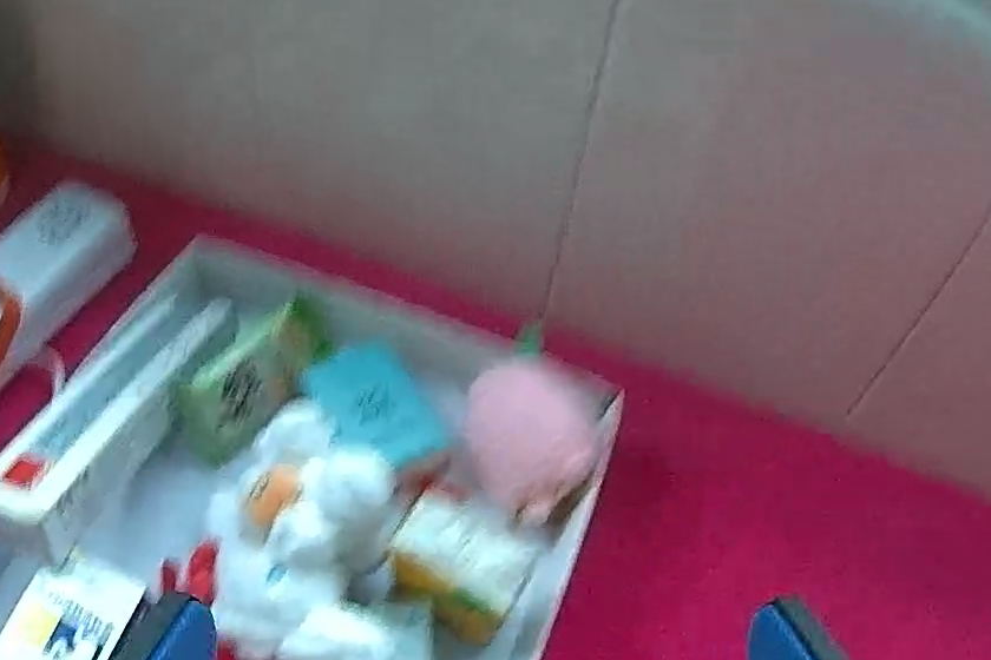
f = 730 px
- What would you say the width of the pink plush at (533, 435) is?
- 73 millimetres
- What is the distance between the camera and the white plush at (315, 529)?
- 261 millimetres
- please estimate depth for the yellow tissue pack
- 262 millimetres
